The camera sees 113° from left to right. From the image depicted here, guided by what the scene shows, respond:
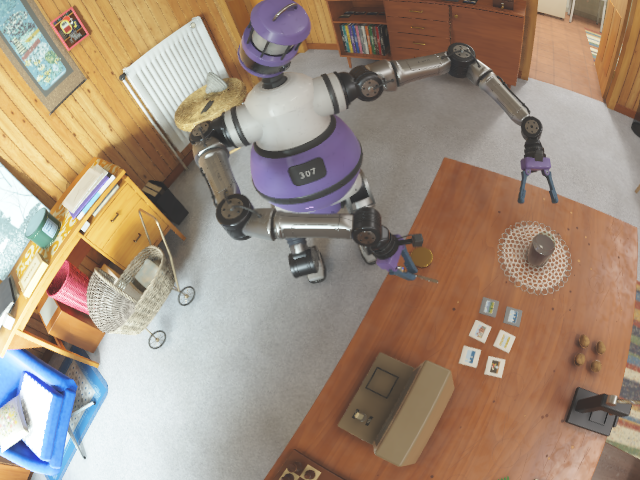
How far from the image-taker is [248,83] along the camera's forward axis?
299.1 cm

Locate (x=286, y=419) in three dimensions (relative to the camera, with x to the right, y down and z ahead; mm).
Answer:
(-167, 892, 1445)

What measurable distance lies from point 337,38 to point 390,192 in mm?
1794

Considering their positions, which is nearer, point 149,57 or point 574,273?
point 574,273

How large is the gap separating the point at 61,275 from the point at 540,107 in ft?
12.844

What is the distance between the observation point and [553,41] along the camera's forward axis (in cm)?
270.6

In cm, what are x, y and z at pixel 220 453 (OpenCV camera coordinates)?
(-52.2, 112.1, 140.0)

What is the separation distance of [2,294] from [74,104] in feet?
4.448

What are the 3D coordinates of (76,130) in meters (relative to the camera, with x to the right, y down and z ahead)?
(-1.721, -0.774, 1.760)

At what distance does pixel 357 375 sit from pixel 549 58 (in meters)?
3.749

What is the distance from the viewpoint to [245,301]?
1.864 metres

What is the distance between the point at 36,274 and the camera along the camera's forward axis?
132.6cm

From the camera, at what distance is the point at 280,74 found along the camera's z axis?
82.8 centimetres

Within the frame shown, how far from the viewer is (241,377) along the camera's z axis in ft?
5.301

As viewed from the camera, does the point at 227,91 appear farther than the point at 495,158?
Yes

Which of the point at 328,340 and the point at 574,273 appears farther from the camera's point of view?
the point at 328,340

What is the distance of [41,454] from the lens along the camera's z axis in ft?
3.655

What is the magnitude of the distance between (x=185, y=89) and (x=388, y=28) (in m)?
1.801

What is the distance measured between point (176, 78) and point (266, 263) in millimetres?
1697

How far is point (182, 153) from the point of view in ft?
8.748

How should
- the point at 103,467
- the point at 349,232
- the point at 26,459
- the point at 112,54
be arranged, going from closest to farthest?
the point at 349,232
the point at 26,459
the point at 103,467
the point at 112,54

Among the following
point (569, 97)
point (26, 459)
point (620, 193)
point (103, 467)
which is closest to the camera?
point (26, 459)

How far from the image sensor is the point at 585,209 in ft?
2.816
